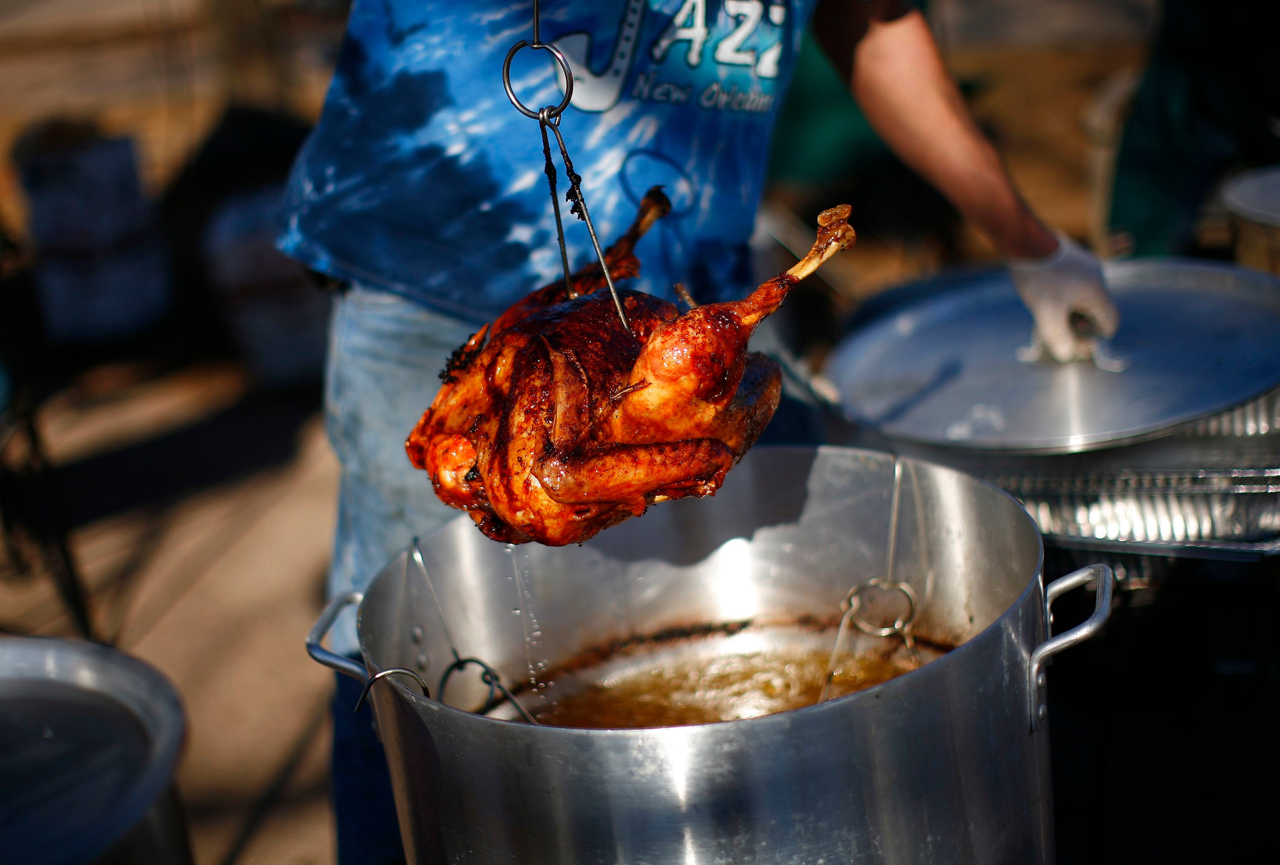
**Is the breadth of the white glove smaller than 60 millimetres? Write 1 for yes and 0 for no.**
0

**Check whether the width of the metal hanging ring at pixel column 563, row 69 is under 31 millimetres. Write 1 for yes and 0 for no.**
0

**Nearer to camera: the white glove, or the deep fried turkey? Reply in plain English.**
The deep fried turkey is closest.

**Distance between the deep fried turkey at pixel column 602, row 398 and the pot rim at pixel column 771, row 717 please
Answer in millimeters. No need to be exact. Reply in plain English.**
They're about 268 millimetres apart.

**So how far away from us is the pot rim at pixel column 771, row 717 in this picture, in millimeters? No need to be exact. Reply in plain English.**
The depth is 889 millimetres.

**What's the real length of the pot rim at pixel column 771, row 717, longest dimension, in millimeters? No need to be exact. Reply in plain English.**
415 millimetres end to end.

